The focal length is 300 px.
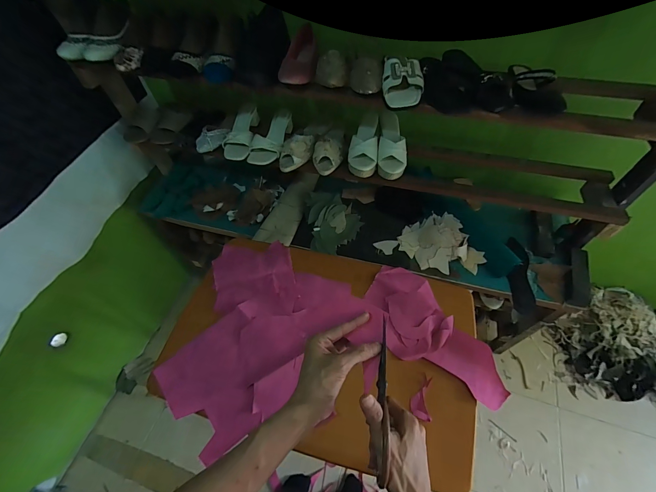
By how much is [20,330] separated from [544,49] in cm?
173.4

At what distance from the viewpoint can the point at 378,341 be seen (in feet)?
1.417

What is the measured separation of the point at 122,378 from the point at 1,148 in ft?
3.487

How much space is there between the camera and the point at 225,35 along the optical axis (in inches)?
28.25

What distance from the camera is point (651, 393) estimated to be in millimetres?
1258

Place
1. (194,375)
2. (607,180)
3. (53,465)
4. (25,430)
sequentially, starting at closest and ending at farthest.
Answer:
1. (194,375)
2. (607,180)
3. (25,430)
4. (53,465)

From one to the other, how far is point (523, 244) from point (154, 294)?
1577 millimetres

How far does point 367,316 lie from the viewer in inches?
17.50

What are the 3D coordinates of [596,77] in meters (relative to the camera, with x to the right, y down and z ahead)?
(0.708, -0.446, 0.797)

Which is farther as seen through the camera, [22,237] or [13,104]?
[22,237]

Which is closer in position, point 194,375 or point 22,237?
point 194,375

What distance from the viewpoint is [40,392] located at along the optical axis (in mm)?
1039

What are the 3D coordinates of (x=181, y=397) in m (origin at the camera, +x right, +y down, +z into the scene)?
(-0.326, 0.338, 0.673)

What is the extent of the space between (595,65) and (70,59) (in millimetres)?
1355

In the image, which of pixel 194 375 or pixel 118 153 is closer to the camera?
pixel 194 375

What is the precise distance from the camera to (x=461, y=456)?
609 millimetres

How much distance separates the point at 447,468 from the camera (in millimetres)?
599

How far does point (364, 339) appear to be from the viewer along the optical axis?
438 millimetres

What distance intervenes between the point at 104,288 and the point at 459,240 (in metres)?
1.348

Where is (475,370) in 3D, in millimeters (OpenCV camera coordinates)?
(339, 286, 693)

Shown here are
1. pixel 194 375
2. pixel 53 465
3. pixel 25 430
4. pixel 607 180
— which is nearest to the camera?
pixel 194 375

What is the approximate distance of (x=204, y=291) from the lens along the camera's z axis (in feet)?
2.671

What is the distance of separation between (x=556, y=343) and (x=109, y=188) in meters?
1.981
